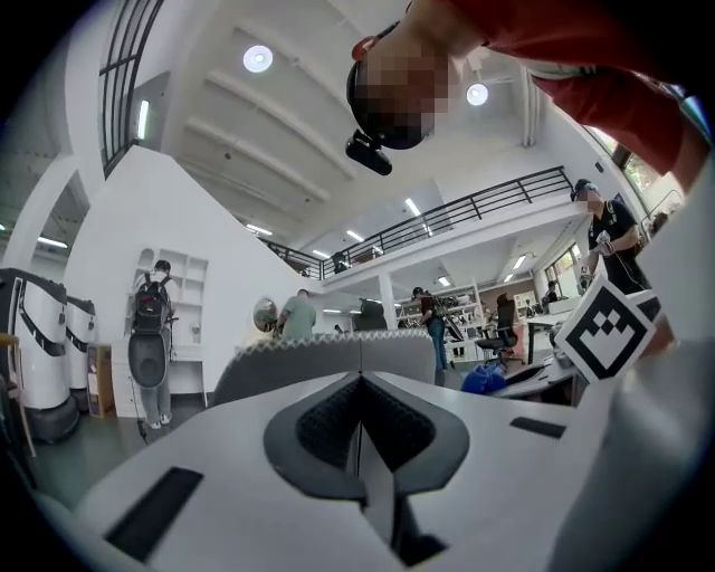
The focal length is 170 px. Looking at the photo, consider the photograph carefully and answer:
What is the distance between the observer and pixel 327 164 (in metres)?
4.381

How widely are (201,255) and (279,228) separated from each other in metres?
5.104

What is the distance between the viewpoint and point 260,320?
244.8 centimetres

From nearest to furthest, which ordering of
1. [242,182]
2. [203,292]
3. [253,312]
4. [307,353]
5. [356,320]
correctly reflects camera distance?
[307,353], [356,320], [203,292], [253,312], [242,182]

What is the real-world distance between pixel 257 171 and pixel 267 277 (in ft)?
12.246

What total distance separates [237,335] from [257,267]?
3.743 ft

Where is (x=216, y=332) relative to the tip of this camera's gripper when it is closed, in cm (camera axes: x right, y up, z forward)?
(-188.1, -54.4, 169.0)

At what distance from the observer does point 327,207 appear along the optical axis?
18.559 feet

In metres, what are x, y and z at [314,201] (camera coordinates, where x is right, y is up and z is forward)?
(-1.552, 3.038, 5.504)

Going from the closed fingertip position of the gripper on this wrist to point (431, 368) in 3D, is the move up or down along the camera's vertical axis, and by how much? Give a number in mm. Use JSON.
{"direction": "down", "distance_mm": 75}

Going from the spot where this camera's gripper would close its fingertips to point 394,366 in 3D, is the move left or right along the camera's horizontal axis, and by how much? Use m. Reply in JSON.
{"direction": "right", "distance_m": 0.039}

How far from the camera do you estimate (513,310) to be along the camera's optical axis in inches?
81.66

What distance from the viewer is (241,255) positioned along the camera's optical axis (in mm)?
2357

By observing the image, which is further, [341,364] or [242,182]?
[242,182]

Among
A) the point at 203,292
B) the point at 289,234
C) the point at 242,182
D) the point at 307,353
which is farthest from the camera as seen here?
the point at 289,234

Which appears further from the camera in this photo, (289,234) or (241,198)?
(289,234)

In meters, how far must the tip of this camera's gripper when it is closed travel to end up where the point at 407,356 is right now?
0.126

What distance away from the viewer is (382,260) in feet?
13.874

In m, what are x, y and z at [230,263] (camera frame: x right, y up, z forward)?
(-1.915, 0.363, 2.171)

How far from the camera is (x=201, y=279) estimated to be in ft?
5.770

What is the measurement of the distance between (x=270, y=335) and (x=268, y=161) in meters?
4.537

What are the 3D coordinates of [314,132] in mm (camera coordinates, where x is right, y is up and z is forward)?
(-1152, 4081, 3440)

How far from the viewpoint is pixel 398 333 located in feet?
0.698

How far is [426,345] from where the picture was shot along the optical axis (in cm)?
23.2

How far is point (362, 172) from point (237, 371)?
596.9cm

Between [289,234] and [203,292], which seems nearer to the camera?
[203,292]

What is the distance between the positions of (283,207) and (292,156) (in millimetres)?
1864
